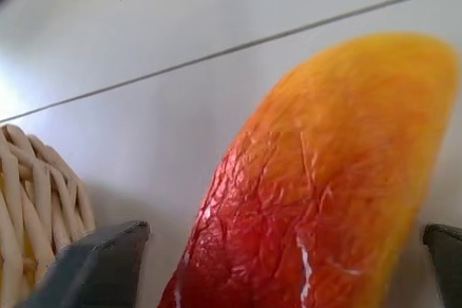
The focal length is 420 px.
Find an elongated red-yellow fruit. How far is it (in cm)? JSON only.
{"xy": [292, 269], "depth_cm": 7.5}
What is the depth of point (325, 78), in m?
0.09
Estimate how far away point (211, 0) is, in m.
0.18
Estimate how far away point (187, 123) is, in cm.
15.9
